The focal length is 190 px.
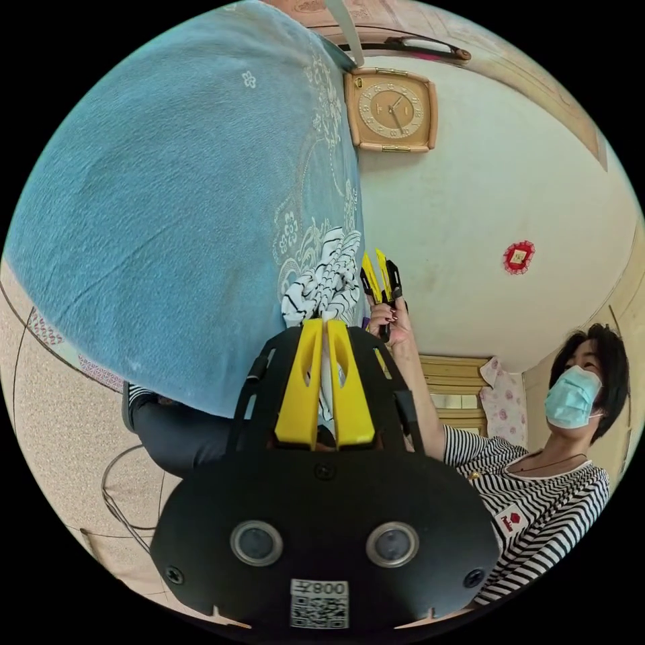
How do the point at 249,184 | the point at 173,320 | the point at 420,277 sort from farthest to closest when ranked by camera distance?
the point at 420,277, the point at 249,184, the point at 173,320

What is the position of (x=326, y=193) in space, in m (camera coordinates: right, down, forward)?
(0.003, -0.317, 0.377)

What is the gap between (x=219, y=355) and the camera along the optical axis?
139 mm

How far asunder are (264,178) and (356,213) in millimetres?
765

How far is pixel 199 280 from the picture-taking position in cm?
11.1

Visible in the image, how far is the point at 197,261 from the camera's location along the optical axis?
0.107m

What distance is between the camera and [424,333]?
1.897 m

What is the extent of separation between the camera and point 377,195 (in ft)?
2.853

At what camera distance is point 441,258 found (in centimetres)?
110.5

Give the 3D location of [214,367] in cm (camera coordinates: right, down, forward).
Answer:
(-9.0, 3.1, 13.6)

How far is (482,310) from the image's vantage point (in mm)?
1374

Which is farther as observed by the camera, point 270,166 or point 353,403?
point 270,166

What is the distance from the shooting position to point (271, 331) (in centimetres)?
21.3

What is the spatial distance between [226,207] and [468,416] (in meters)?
2.649

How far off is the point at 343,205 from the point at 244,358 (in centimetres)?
58.8

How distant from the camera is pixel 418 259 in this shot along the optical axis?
46.17 inches

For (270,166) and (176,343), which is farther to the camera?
(270,166)

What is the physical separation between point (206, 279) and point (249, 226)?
0.072m

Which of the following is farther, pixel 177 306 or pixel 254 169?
pixel 254 169

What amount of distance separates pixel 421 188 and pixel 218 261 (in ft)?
3.691

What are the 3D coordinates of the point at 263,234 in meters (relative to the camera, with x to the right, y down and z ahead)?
(-0.065, -0.098, 0.176)

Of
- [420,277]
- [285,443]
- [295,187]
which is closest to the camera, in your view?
[285,443]

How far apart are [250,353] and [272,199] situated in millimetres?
171
